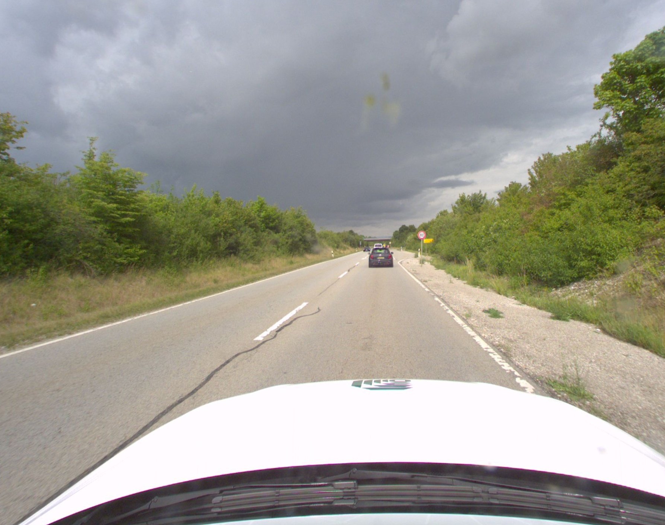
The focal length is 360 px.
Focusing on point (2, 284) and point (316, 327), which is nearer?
point (316, 327)

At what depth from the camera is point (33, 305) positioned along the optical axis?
10.9 meters

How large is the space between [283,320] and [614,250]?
8.99m

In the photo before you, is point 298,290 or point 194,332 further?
point 298,290

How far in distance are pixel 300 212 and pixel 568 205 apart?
128 ft

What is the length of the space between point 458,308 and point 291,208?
42.6 m

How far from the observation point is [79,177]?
1516 cm

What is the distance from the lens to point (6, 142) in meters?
13.8

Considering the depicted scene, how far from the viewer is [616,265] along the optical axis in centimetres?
885

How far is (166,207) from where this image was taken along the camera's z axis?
2327cm

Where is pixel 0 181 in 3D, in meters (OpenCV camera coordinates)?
(-9.72, -2.44, 11.97)

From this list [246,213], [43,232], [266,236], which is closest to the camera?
[43,232]

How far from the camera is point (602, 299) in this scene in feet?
25.1

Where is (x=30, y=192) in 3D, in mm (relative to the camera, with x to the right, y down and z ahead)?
(-9850, -2340, 13227)

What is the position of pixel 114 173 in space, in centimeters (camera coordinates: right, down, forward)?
(-880, -366, 1592)

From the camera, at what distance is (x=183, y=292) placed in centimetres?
1427

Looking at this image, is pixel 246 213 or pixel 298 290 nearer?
pixel 298 290

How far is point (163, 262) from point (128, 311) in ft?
27.6

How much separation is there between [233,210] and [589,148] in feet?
77.7

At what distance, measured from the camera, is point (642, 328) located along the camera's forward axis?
18.5 ft

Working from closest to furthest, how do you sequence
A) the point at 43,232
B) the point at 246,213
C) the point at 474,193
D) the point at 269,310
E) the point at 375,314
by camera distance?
the point at 375,314 → the point at 269,310 → the point at 43,232 → the point at 246,213 → the point at 474,193

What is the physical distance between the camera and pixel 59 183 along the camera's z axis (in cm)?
1663

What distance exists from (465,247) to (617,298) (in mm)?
14659
